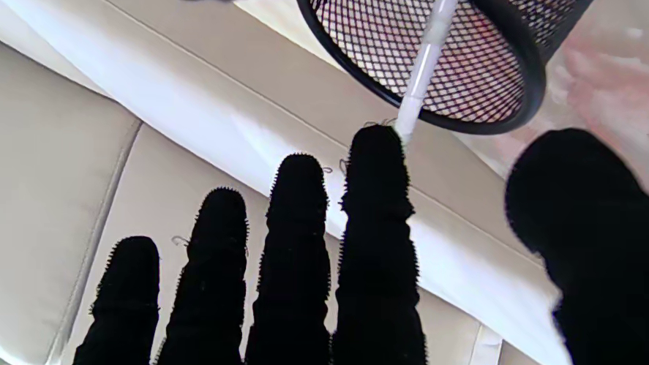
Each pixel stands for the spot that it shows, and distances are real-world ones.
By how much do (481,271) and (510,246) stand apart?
4.2cm

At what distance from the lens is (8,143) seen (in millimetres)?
295

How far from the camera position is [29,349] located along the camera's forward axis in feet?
0.91

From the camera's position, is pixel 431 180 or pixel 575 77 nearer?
pixel 575 77

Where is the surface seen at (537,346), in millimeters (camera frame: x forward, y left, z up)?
(473, -235, -183)

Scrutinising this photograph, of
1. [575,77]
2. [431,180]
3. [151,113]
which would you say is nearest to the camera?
[575,77]

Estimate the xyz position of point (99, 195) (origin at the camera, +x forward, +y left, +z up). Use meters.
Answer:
(0.318, 0.189, -0.011)

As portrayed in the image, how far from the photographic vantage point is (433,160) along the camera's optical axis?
40.5 cm

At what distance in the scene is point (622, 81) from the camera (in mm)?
243

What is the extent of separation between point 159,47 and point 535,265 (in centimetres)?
43.1

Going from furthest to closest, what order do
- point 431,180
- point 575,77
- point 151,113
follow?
point 431,180 > point 151,113 > point 575,77

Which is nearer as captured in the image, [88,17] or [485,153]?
[88,17]

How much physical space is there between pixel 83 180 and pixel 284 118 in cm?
17.7

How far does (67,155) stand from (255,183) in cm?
16.0

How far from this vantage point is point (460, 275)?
422 mm

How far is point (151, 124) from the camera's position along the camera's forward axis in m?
0.33

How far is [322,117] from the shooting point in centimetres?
35.4

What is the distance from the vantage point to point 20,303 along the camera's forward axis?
11.07 inches

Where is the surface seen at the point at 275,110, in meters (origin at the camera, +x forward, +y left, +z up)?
(0.333, 0.042, 0.060)

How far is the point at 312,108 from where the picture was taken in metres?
0.35

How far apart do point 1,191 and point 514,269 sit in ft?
1.59

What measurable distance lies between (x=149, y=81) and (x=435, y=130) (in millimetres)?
269

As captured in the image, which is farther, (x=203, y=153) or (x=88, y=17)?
(x=203, y=153)
